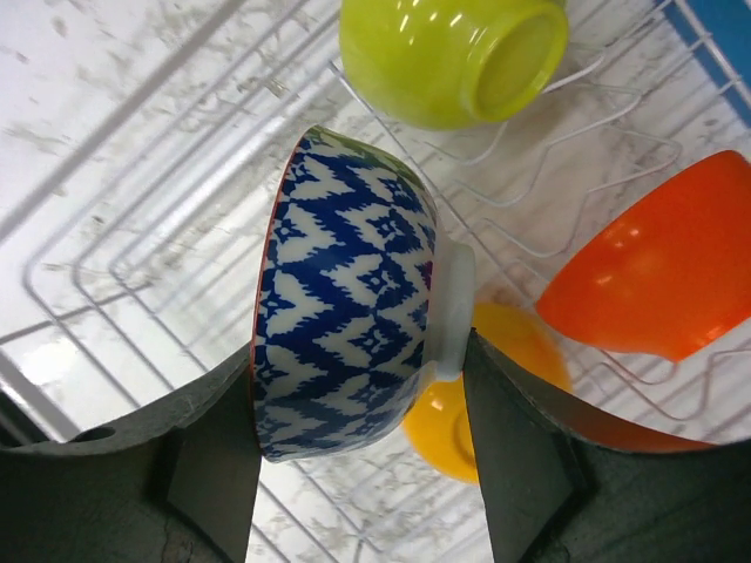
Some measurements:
1. Which way, up or down in the image, would the blue-white patterned bowl located at <347, 305> have to slide to end up at the lime-green bowl located at <452, 52>? Format: JSON
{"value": "up"}
2. The blue-white patterned bowl located at <347, 305> stays where it is. Does the red-orange bowl located at <657, 277> need to be moved left or right to reach it? Format: JSON
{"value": "left"}
3. What depth direction, closer to the camera or farther from it, takes the blue-white patterned bowl located at <347, 305> to the yellow-orange bowl located at <445, 426>? Format: JSON
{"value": "farther"}
4. Seen in the photo, is the red-orange bowl located at <657, 277> positioned left or right of the yellow-orange bowl located at <445, 426>? Format: JSON
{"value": "right"}
5. Taking the red-orange bowl located at <657, 277> as the fixed target, in which direction, right or left, must the lime-green bowl located at <452, 52> travel within the frame? Format: JSON
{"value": "right"}
6. Would you say the lime-green bowl located at <452, 52> is farther from the viewer than the blue-white patterned bowl located at <347, 305>, or closer to the viewer? Format: JSON
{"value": "farther"}
7. Which way, closer to the camera or farther from it, must the blue-white patterned bowl located at <347, 305> be carried to arrive at the red-orange bowl located at <657, 277>? Format: JSON
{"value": "farther"}
